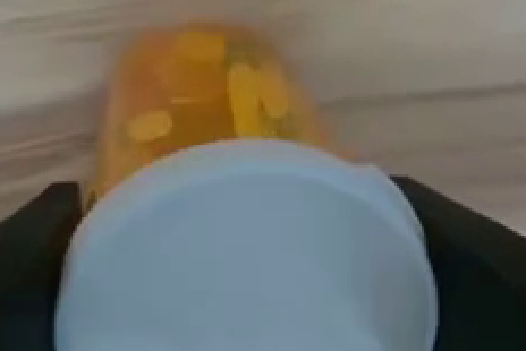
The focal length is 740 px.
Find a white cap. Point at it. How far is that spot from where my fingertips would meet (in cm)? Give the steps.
Where the fingertips would meet: pixel (227, 217), depth ≈ 11.0 cm
White cap: pixel (245, 309), depth ≈ 8.0 cm
Ahead = object depth - fingertip depth = 8.0 - 11.0 = -3.0 cm
Right of the fingertips ≈ -0.1 cm
Down from the fingertips ≈ 0.5 cm
Total distance = sqrt(ahead^2 + right^2 + down^2) = sqrt((-3.0)^2 + (-0.1)^2 + 0.5^2) = 3.0 cm
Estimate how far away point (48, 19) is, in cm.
14.5
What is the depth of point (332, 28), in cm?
14.4
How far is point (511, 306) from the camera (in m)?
0.071
